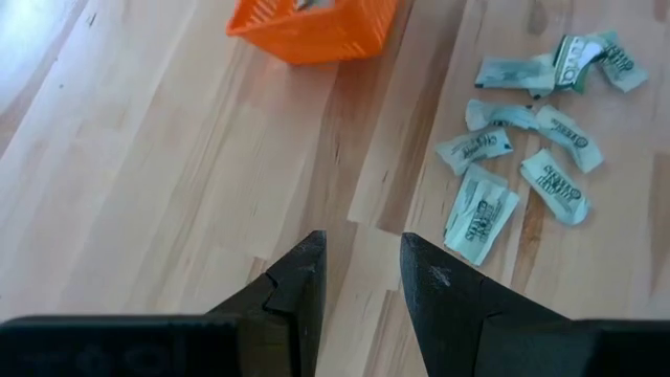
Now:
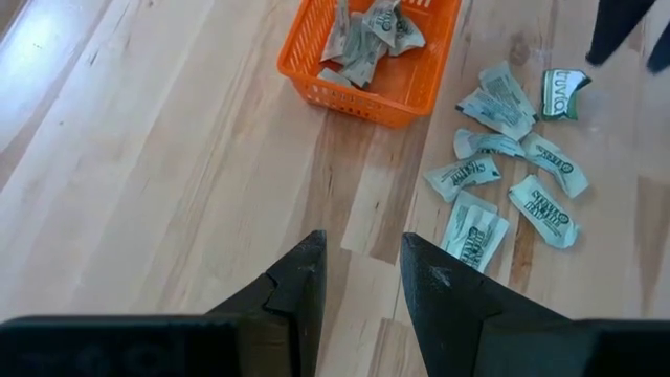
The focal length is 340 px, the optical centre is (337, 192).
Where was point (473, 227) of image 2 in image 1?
[483, 201]
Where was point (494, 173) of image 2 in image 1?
[506, 146]
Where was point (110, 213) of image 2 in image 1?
[113, 179]
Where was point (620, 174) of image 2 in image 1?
[636, 150]
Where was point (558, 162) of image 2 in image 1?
[573, 136]
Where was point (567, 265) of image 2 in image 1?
[577, 241]
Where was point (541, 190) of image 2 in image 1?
[554, 164]
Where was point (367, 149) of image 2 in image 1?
[376, 118]
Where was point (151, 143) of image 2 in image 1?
[154, 109]
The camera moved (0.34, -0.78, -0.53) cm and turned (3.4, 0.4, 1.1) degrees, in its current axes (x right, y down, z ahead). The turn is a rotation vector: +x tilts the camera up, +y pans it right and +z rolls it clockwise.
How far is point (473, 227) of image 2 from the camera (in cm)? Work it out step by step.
Same point in image 1: (483, 201)
Lens distortion: small
Corrected for the turn = (483, 201) rotated by (-3.4, -0.4, -1.1) degrees = (481, 218)
Parallax in y = 218 − 227 = -9 px, too small to triangulate
Depth by eye ≈ 25.7 cm
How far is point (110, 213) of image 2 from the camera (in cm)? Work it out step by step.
Same point in image 1: (113, 179)
Lens distortion: small
Corrected for the turn = (113, 179) rotated by (-3.4, -0.4, -1.1) degrees = (110, 204)
Parallax in y = 204 − 213 = -9 px, too small to triangulate
Depth by eye ≈ 25.9 cm
